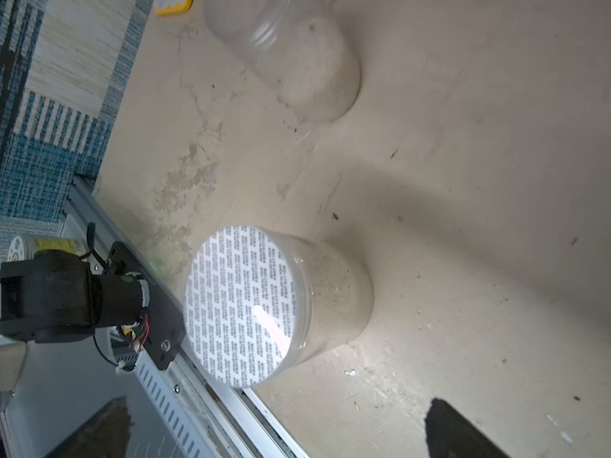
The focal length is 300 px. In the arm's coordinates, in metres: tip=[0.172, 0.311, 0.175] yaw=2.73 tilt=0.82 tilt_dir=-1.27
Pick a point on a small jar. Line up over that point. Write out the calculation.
Small jar: at (272, 20)
Going straight down, the gripper lands at: (405, 346)
Error right in the picture ≈ -0.038 m
Error up in the picture ≈ 0.183 m
Picture right, in the arm's axes = (cos(yaw), sin(yaw)) = (cos(2.73), sin(2.73)) = (-0.916, 0.400)
Picture up, in the arm's axes = (-sin(yaw), cos(yaw)) = (-0.400, -0.916)
Move = error right × picture right + error up × picture up = -0.038 × (-0.916, 0.400) + 0.183 × (-0.400, -0.916) = (-0.038, -0.183) m
New position = tip + move = (0.172, 0.311) + (-0.038, -0.183) = (0.134, 0.128) m
Length of the move = √((-0.038)² + (-0.183)²) = 0.187 m
Lined up to begin with (within 0.02 m)? 0.187 ≥ 0.02, so no
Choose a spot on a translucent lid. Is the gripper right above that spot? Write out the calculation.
Translucent lid: at (239, 295)
Going straight down, the gripper lands at: (405, 346)
Error right in the picture ≈ -0.056 m
Error up in the picture ≈ 0.036 m
Picture right, in the arm's axes = (cos(yaw), sin(yaw)) = (cos(2.73), sin(2.73)) = (-0.916, 0.400)
Picture up, in the arm's axes = (-sin(yaw), cos(yaw)) = (-0.400, -0.916)
Move = error right × picture right + error up × picture up = -0.056 × (-0.916, 0.400) + 0.036 × (-0.400, -0.916) = (0.037, -0.055) m
New position = tip + move = (0.172, 0.311) + (0.037, -0.055) = (0.209, 0.256) m
Length of the move = √(0.037² + (-0.055)²) = 0.066 m
Lined up (within 0.02 m)? 0.066 ≥ 0.02, so no
